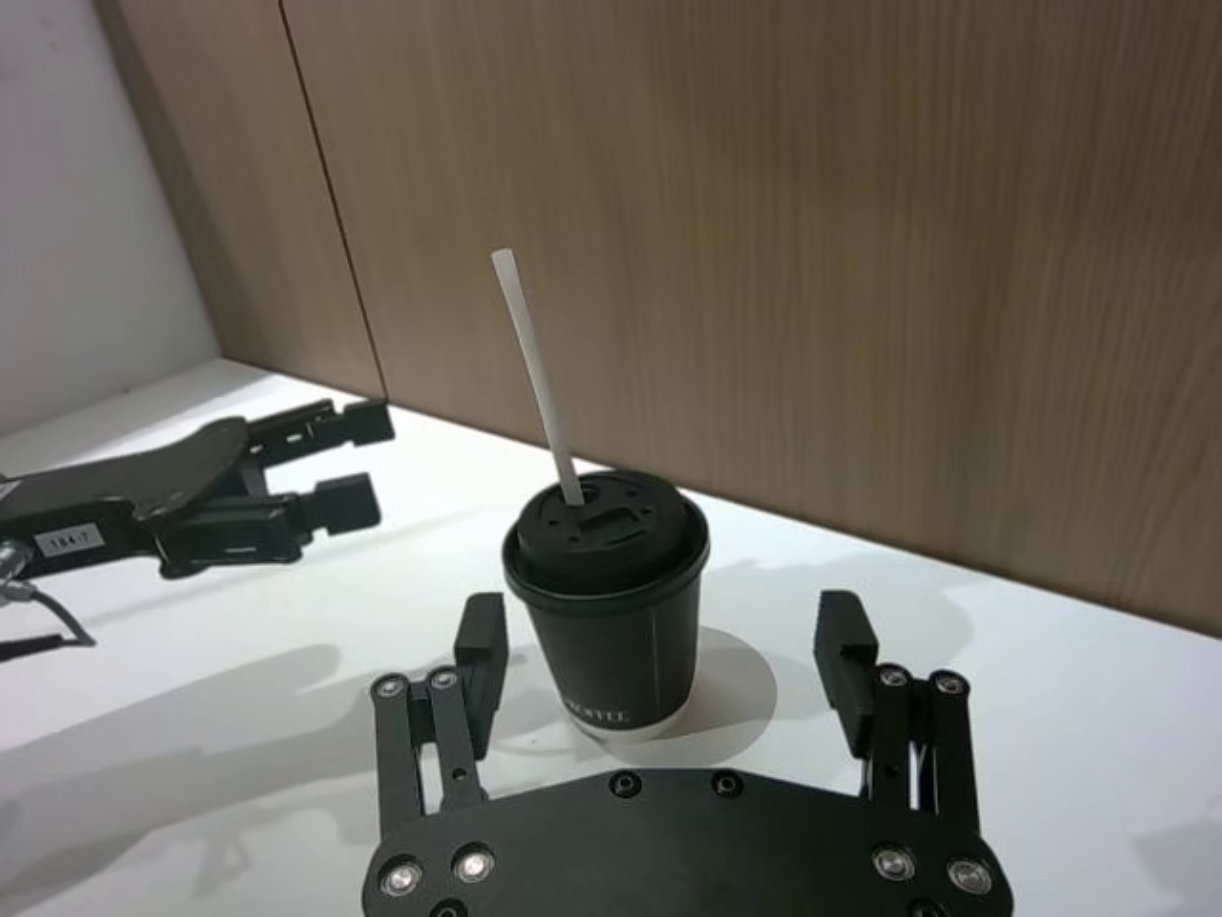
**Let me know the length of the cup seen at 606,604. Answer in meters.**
0.115 meters

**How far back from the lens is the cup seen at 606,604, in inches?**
11.5 inches

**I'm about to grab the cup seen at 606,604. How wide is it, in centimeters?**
7.9 centimeters

